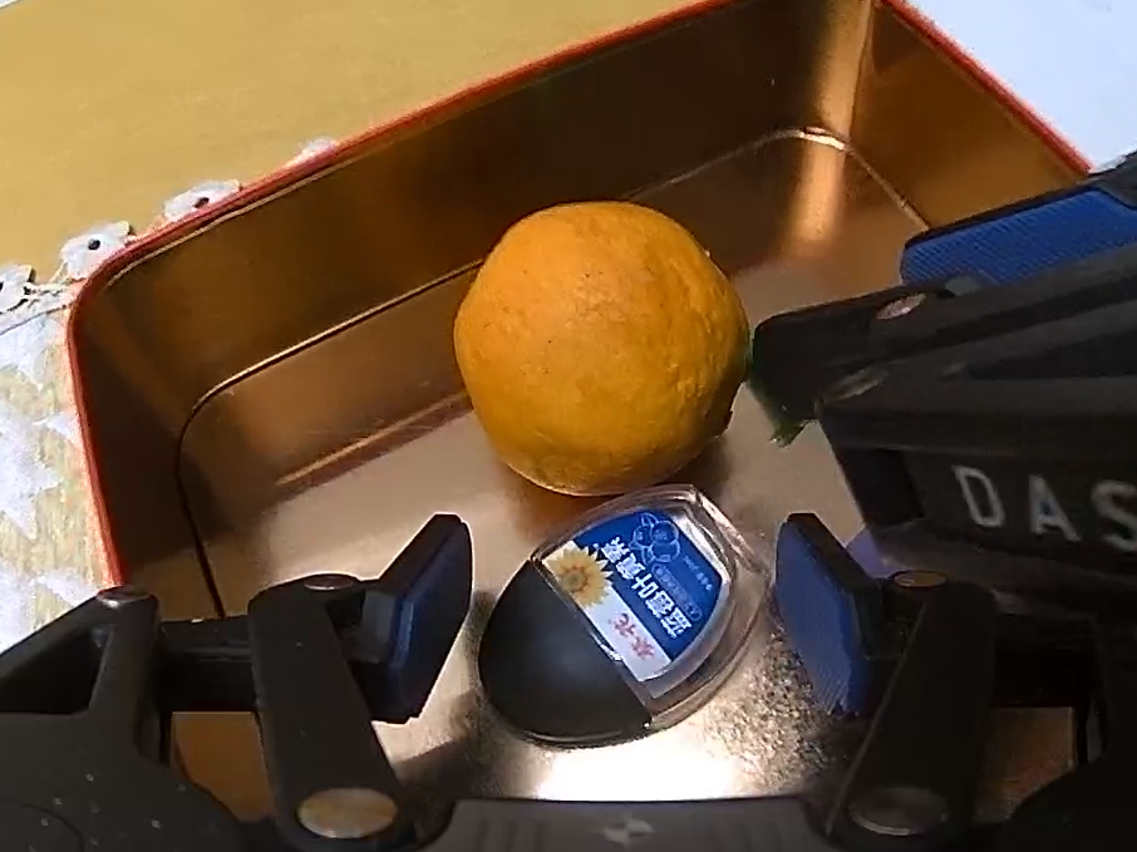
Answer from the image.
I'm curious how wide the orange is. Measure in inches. 1.9 inches.
